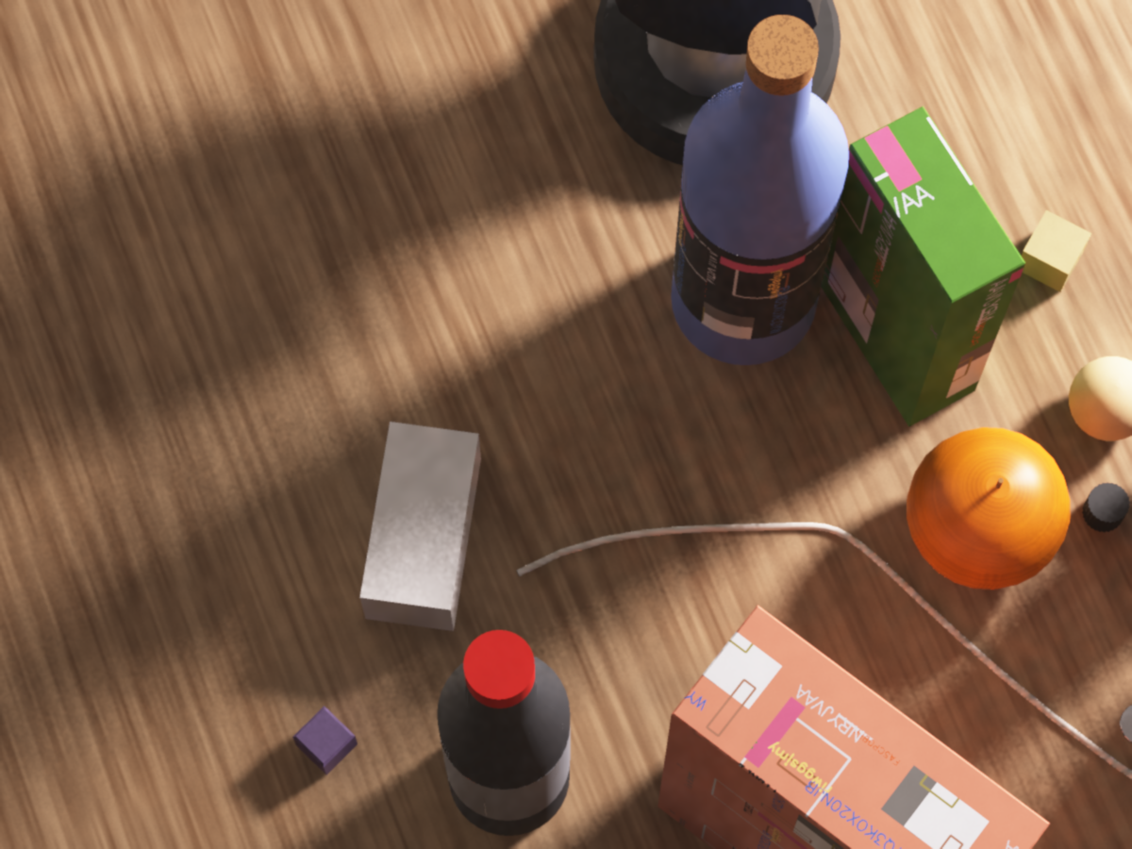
How much distance separates the camera from the ball @ <1104, 398> in meters? -> Around 1.52m.
How much distance separates the camera from point <865, 163> in meters? -> Around 1.40m.
How much distance separates the camera from the bottle @ <505, 736> in meters? -> Around 1.33m.
How much distance separates the camera from the box @ <919, 266> in meters? -> Around 1.40m.
How much distance separates the camera from the block @ <1054, 250> in meters? -> Around 1.56m.
How much distance separates the camera from point <1044, 843> in meters? -> Around 1.49m.
What's the z-distance of point <1079, 627> from the camera in meters? -> Around 1.52m.
